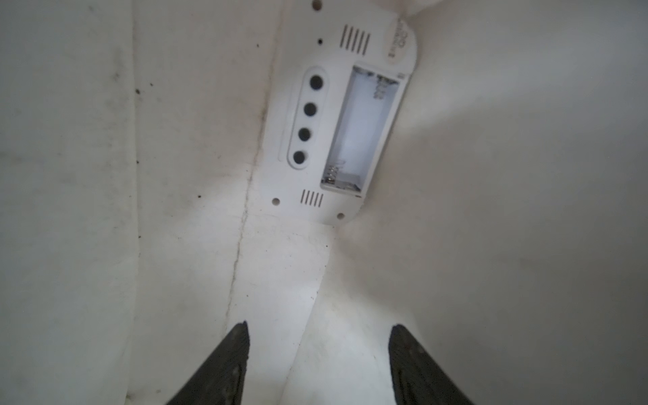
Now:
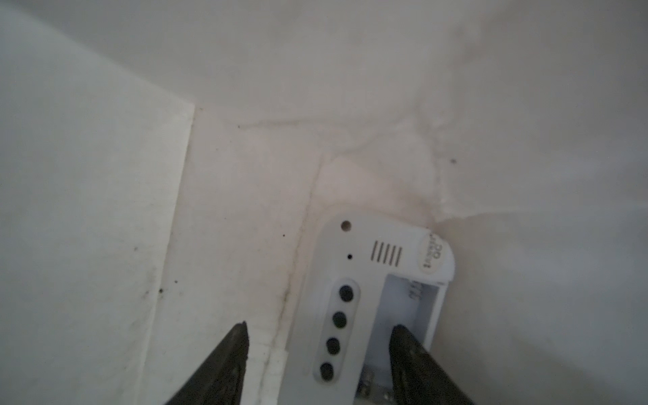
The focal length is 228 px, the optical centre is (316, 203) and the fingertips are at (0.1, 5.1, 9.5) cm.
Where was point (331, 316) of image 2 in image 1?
[303, 106]
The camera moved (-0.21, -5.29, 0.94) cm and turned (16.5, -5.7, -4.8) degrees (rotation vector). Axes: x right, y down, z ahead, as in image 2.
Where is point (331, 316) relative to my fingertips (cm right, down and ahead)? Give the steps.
Match in image 1: (303, 106)
Lens distortion: small, but non-square pixels can throw off triangulation
Estimated depth ≈ 9.9 cm
Right of the camera ≈ 0.7 cm
Down from the camera ≈ 4.6 cm
From the fingertips = (right, down, depth) - fingertips = (0.7, 4.6, 9.9) - (0.1, 5.1, 9.5) = (0.6, -0.5, 0.4) cm
If I closed now, would that point be between the fingertips? maybe
